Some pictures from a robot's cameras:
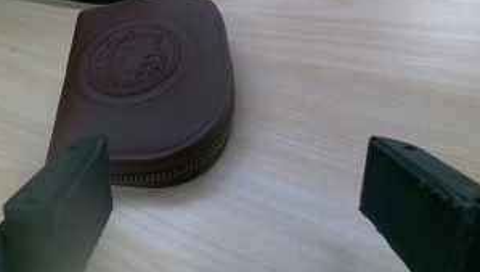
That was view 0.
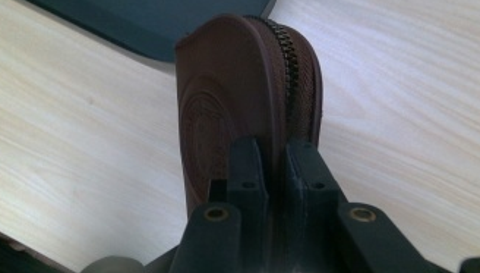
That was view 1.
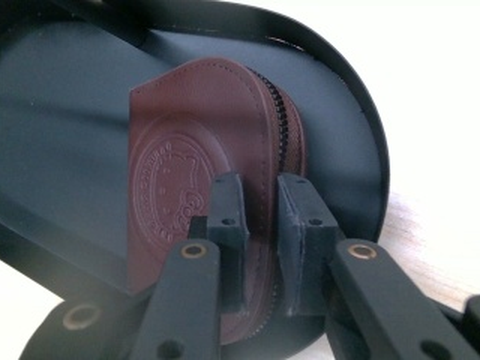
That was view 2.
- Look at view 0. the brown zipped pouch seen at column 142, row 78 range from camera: 0.16 meters
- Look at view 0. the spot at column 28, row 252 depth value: 0.06 meters
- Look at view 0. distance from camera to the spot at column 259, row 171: 0.16 meters
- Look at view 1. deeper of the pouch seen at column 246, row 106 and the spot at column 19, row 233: The spot at column 19, row 233
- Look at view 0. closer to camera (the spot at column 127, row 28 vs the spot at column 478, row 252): The spot at column 478, row 252
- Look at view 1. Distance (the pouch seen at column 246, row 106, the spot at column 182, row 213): 0.18 meters
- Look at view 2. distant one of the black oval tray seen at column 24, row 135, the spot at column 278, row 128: The black oval tray seen at column 24, row 135
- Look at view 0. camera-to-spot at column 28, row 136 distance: 0.19 meters
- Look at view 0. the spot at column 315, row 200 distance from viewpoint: 0.15 meters
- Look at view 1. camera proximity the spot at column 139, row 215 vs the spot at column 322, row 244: The spot at column 322, row 244
